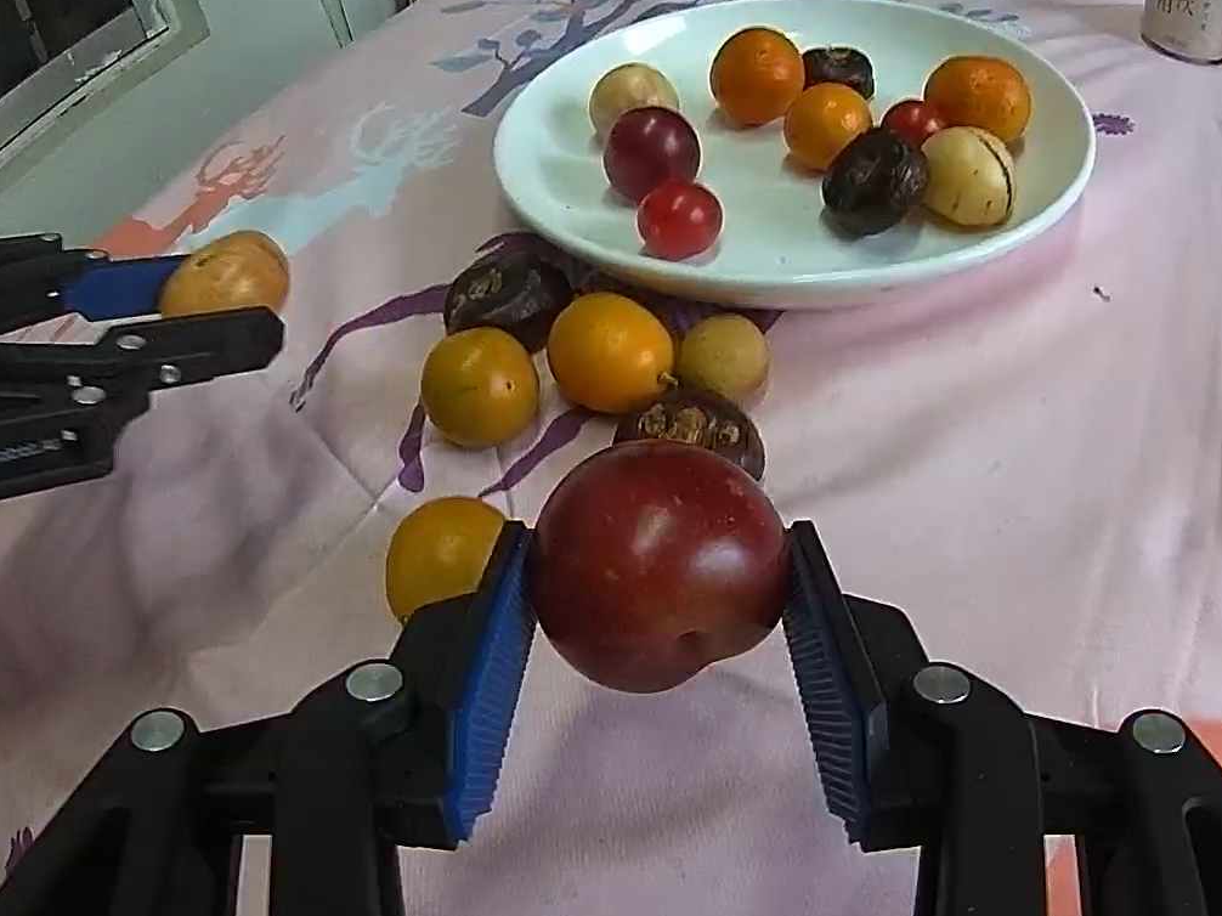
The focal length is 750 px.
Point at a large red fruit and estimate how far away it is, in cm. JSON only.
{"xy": [660, 575], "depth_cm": 10.1}
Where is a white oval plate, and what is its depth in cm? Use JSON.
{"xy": [552, 114], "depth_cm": 34.4}
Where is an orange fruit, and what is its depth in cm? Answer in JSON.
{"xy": [754, 71], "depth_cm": 31.6}
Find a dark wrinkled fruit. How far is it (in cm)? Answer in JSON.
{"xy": [876, 180], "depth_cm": 24.9}
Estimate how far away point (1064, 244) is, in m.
0.259
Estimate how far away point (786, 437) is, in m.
0.219
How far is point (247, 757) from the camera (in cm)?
6.4
